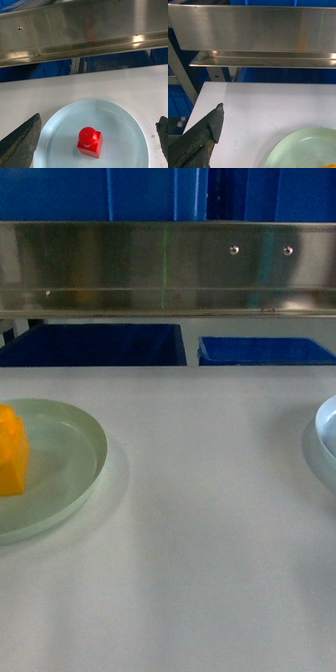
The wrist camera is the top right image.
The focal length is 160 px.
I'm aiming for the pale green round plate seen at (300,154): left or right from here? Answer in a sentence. In this image, the pale green round plate seen at (300,154) sits on the gripper's right.
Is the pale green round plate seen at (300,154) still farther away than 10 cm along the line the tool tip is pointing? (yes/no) No.
